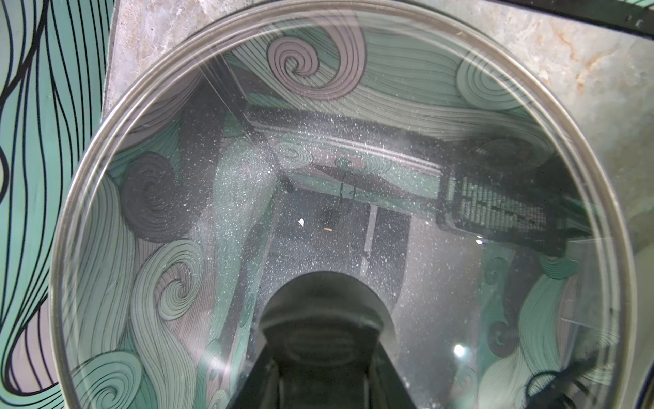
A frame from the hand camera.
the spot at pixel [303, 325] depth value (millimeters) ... 73
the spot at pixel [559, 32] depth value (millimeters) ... 195
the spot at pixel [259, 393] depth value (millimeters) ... 66
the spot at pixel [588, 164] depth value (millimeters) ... 118
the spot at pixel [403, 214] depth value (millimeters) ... 215
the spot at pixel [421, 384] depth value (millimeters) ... 211
